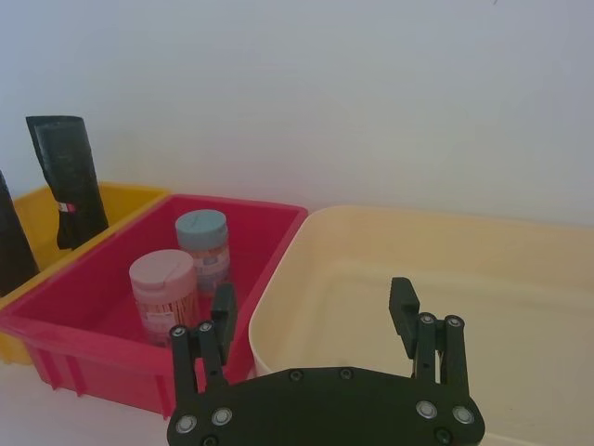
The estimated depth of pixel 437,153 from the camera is 39.2 centimetres.
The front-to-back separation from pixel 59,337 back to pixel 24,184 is 36.1 centimetres.
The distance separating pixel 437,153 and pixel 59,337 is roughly 37.4 centimetres.
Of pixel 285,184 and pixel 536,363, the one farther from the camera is pixel 285,184.
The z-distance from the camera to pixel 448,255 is 39.0 centimetres.
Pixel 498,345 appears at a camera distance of 31.7 centimetres.
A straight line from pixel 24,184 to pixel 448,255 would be 65.6 centimetres long.
